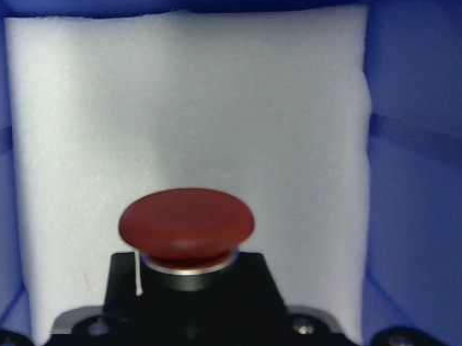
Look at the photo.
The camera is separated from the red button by 6 inches.
